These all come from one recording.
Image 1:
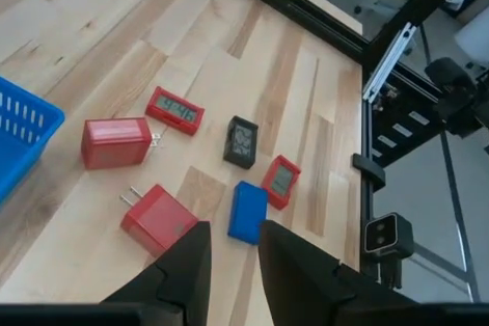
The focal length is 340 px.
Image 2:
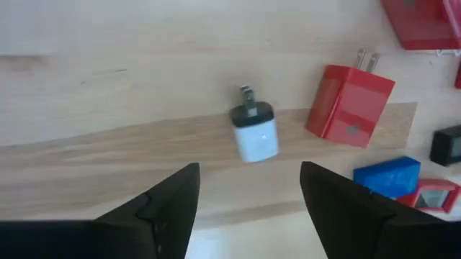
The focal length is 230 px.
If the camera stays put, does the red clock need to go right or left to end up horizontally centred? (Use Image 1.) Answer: right
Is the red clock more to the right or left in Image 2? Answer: right
